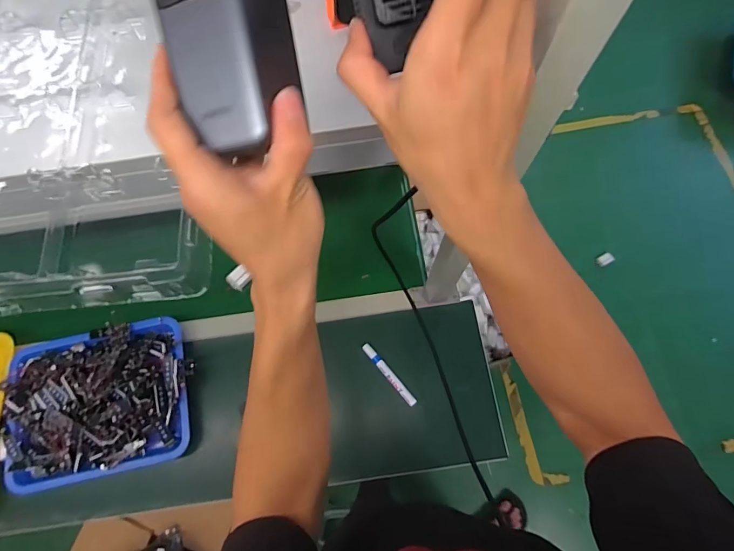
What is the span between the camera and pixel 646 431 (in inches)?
11.63

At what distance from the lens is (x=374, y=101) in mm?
228

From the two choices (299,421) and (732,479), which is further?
(732,479)

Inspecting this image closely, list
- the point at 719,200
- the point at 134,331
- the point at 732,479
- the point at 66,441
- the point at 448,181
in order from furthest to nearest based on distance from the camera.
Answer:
1. the point at 719,200
2. the point at 732,479
3. the point at 134,331
4. the point at 66,441
5. the point at 448,181

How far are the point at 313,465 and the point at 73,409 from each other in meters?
0.57

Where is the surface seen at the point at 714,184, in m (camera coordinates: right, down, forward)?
(1.566, -0.410, 1.828)

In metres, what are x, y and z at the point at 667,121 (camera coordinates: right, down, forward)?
(1.407, -0.719, 1.899)

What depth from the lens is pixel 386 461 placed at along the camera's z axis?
106.2cm

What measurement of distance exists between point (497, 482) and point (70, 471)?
4.203ft

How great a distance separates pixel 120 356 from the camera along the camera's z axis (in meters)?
0.75

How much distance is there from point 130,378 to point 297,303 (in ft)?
2.06

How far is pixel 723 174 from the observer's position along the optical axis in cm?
179.4

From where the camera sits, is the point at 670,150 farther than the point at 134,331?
Yes

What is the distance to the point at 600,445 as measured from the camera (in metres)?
0.31

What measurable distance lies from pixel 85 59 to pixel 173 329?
0.53 m

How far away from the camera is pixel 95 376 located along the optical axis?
0.71m

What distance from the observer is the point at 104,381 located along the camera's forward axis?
2.312ft

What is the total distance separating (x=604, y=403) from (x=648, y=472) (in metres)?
0.06

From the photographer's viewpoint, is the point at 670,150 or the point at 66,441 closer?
the point at 66,441

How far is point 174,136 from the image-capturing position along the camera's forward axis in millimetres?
209

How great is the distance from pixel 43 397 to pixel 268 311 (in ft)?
2.21

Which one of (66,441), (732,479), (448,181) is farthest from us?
(732,479)

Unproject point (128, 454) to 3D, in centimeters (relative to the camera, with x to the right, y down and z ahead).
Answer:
(-43.5, 32.6, 73.8)
